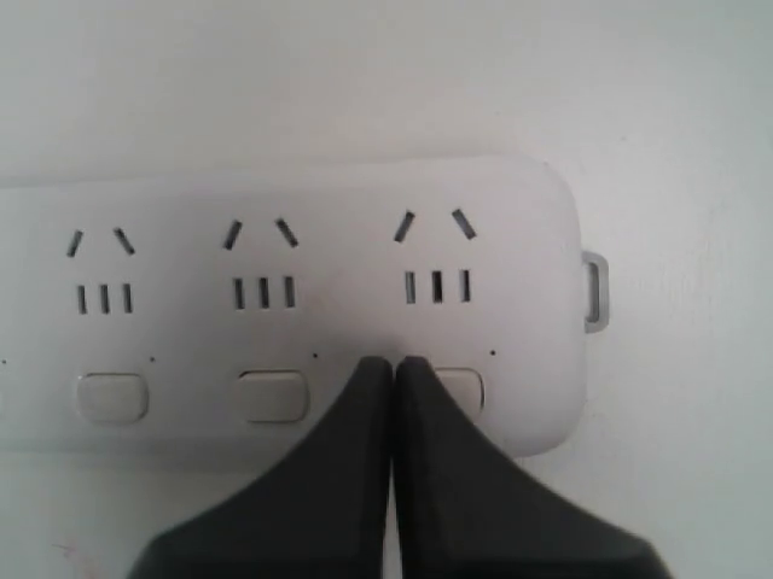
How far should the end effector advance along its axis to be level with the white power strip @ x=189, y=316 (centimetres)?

2.5 cm

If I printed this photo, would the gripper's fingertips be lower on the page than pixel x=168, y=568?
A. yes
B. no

B

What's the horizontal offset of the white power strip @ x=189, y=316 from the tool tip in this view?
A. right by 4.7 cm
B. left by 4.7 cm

B

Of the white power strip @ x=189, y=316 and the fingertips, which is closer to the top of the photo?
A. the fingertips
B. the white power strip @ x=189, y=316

B

